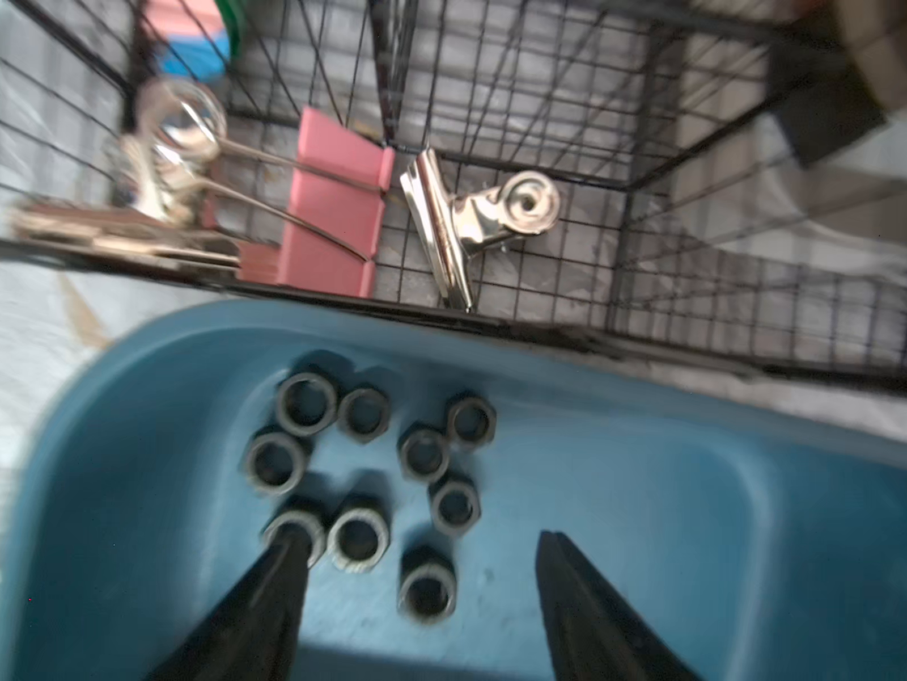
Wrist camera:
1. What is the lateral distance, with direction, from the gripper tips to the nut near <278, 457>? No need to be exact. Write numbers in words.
left five centimetres
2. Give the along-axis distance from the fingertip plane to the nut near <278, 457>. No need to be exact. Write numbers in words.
four centimetres
